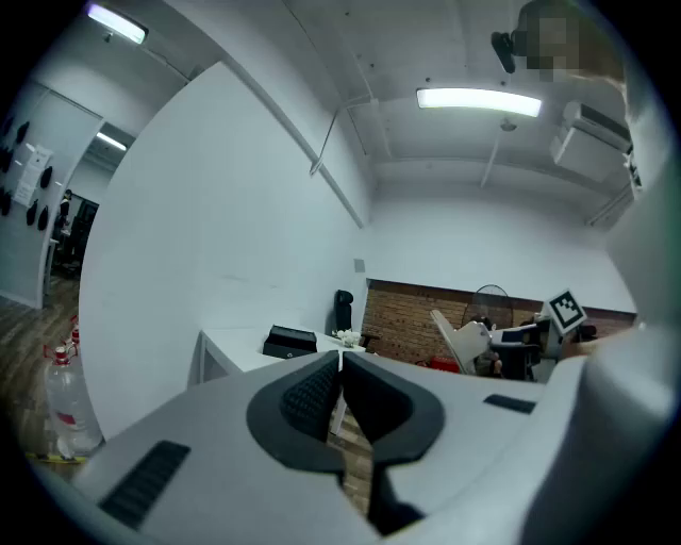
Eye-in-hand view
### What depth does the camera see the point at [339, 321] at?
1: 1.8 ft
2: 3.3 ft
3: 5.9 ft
3

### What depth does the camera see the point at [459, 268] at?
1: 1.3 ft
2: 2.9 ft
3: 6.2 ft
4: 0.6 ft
3

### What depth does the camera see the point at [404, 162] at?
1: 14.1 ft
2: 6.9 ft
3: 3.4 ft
2

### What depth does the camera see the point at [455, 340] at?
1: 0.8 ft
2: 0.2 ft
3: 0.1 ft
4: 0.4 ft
1

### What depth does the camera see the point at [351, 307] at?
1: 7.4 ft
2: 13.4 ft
1

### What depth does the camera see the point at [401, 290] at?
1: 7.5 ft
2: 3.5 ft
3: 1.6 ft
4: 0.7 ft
1

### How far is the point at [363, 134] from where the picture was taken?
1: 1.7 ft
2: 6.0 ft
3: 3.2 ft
2

